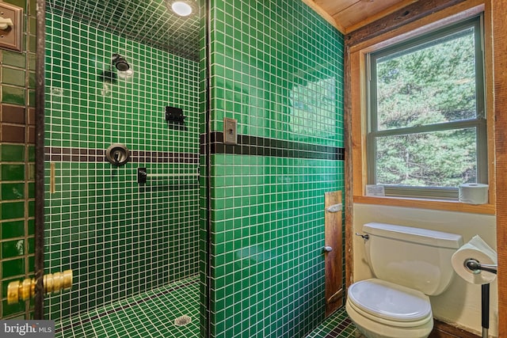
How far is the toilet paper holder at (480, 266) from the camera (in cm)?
93.8
